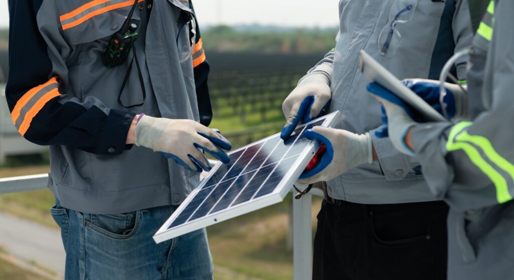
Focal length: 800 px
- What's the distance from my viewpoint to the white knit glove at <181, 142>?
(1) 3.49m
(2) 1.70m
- (2)
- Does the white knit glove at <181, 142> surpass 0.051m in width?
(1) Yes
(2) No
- (1)
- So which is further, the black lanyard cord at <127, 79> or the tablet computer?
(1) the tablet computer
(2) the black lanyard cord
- (2)
